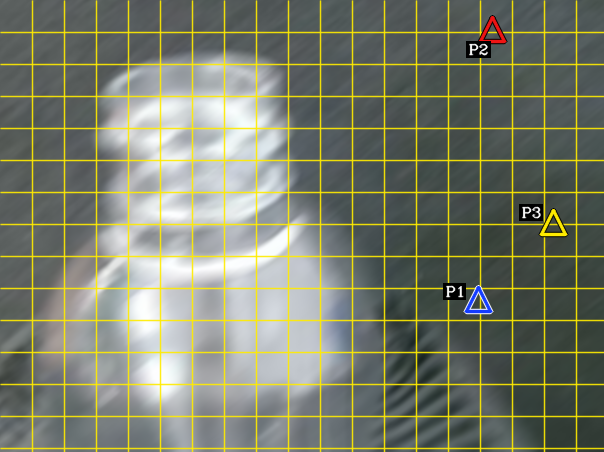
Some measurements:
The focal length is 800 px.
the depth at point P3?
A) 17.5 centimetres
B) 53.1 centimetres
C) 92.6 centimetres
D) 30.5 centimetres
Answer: A
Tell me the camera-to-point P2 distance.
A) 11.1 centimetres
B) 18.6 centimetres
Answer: B
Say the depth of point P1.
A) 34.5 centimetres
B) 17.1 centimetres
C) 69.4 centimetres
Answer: B
